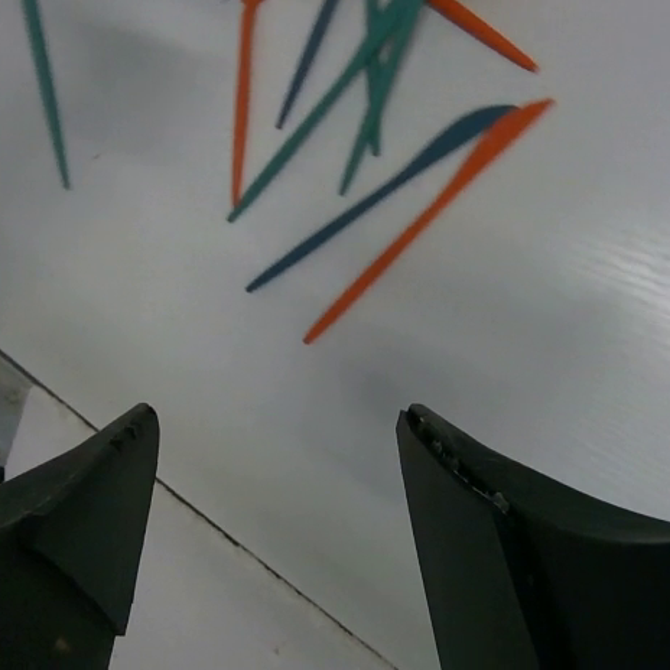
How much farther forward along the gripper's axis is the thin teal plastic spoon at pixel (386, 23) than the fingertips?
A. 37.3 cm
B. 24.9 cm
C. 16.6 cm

B.

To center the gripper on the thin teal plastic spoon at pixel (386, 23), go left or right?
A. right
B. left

A.

